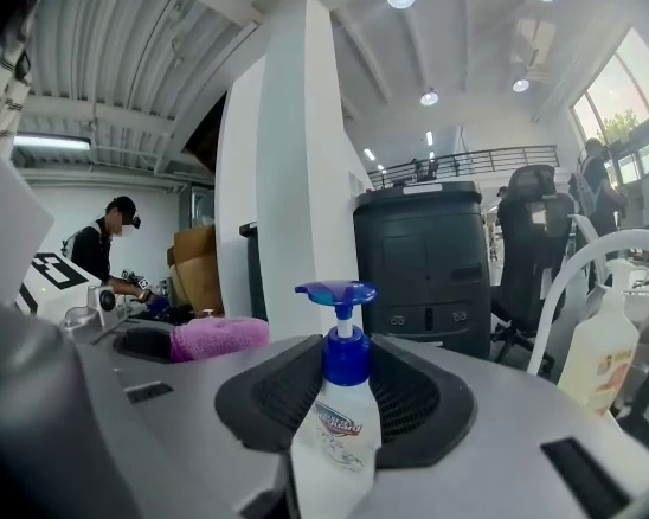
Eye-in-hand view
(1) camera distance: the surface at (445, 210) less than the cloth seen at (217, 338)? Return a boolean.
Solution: false
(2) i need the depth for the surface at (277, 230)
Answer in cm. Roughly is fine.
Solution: around 47 centimetres
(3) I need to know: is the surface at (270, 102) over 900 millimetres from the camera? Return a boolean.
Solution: false
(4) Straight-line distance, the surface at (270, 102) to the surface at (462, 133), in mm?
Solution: around 6174 millimetres
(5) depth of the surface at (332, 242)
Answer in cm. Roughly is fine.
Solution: around 48 centimetres
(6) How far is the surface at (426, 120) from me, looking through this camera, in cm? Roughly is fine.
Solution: around 393 centimetres
